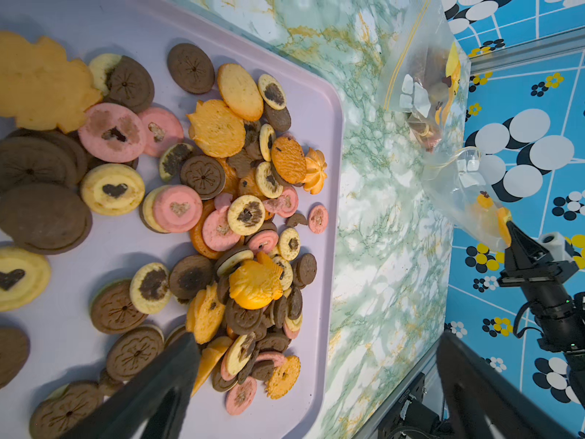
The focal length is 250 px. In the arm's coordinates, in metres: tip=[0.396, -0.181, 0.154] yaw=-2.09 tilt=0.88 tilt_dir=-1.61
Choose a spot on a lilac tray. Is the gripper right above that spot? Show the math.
Lilac tray: pixel (136, 29)
Going straight down, the gripper lands at: (187, 267)
Gap right in the image ≈ -0.020 m
Gap up in the image ≈ 0.151 m
Image right, in the arm's axes = (cos(yaw), sin(yaw)) = (cos(-2.09), sin(-2.09)) = (-0.496, -0.868)
Image up, in the arm's axes = (-sin(yaw), cos(yaw)) = (0.868, -0.496)
Move = gap right · image right + gap up · image up = -0.020 · (-0.496, -0.868) + 0.151 · (0.868, -0.496) = (0.141, -0.058) m
New position = tip + move = (0.396, -0.181) + (0.141, -0.058) = (0.537, -0.239) m
Length of the move = √(0.141² + (-0.058)²) = 0.152 m
Lined up (within 0.02 m)? 0.152 ≥ 0.02, so no
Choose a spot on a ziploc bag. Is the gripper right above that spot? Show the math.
Ziploc bag: pixel (419, 78)
Going straight down, the gripper lands at: (187, 267)
Gap right in the image ≈ 0.345 m
Gap up in the image ≈ 0.205 m
Image right, in the arm's axes = (cos(yaw), sin(yaw)) = (cos(-2.09), sin(-2.09)) = (-0.496, -0.868)
Image up, in the arm's axes = (-sin(yaw), cos(yaw)) = (0.868, -0.496)
Move = gap right · image right + gap up · image up = 0.345 · (-0.496, -0.868) + 0.205 · (0.868, -0.496) = (0.007, -0.401) m
New position = tip + move = (0.396, -0.181) + (0.007, -0.401) = (0.403, -0.582) m
Length of the move = √(0.007² + (-0.401)²) = 0.401 m
Lined up (within 0.02 m)? 0.401 ≥ 0.02, so no
